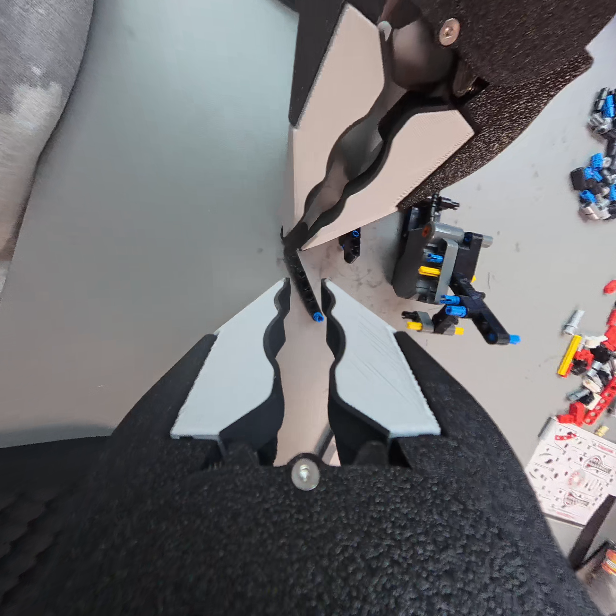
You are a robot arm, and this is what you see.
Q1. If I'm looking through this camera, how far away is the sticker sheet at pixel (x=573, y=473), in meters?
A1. 0.280 meters from the camera.

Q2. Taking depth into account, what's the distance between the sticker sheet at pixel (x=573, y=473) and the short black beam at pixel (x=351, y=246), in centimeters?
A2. About 36.0 centimeters, straight-line.

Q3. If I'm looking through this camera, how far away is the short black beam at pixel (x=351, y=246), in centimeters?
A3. Approximately 16.1 centimeters.

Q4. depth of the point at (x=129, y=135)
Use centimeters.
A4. Maybe 14.3 centimeters.

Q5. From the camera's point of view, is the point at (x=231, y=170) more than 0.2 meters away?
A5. no

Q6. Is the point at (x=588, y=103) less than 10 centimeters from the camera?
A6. no

